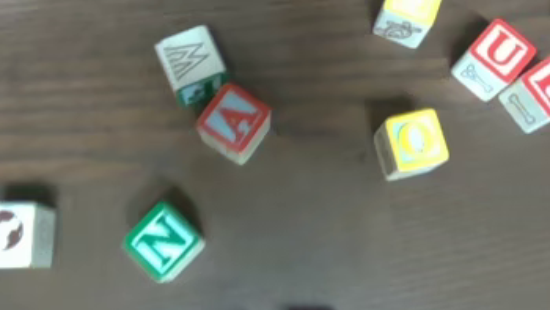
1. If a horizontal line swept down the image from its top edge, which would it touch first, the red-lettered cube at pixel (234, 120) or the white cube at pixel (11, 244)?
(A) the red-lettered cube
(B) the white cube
(A)
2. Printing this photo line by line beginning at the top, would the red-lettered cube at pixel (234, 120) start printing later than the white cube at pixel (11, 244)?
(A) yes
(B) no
(B)
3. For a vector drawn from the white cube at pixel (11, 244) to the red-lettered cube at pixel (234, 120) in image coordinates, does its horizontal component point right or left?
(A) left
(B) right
(B)
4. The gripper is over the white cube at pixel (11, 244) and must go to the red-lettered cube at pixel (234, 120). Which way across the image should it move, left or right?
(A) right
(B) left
(A)
